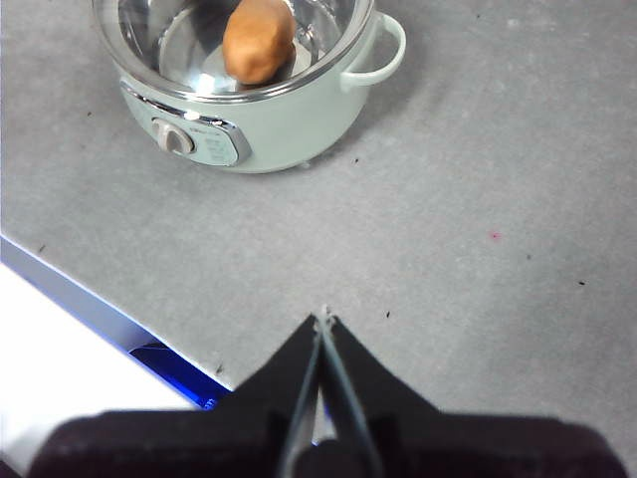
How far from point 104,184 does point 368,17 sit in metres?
0.311

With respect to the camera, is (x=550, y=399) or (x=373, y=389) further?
(x=550, y=399)

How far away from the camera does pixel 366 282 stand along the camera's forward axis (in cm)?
43.4

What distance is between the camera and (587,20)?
1.729 ft

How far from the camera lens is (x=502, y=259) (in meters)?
0.438

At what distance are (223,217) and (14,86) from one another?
296mm

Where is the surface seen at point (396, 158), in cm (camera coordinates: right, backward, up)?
(7.4, -47.5, 8.3)

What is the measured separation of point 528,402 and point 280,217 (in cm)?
28.5

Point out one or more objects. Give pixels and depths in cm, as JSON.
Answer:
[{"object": "potato", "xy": [260, 41], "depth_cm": 39.6}, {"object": "pot", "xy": [278, 129], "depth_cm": 38.7}]

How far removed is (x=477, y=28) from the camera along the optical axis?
0.526m

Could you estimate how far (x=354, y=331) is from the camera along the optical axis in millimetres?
420

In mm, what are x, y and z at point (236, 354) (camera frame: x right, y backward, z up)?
(-83, -414, -107)

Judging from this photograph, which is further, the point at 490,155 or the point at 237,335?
the point at 490,155

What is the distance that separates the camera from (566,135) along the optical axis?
479 mm

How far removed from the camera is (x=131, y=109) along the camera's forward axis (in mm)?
408

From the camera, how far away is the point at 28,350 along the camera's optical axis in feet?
1.374

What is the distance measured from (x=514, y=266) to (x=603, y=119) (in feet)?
0.653

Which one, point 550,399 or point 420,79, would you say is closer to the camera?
point 550,399
